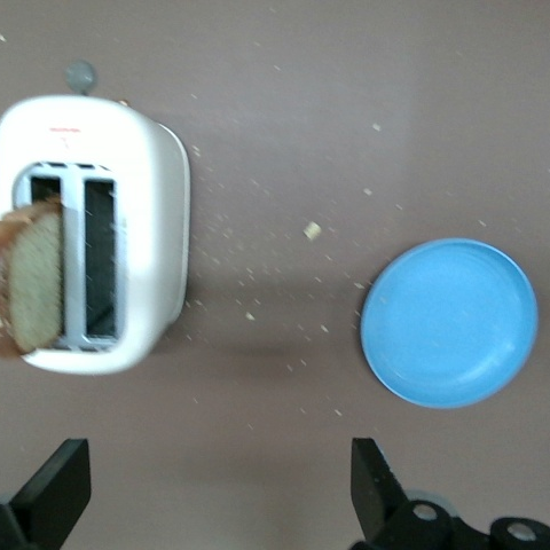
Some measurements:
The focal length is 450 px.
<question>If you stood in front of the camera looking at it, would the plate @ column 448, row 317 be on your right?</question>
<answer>no</answer>
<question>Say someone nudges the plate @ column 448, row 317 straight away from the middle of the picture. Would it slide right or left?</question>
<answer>right</answer>
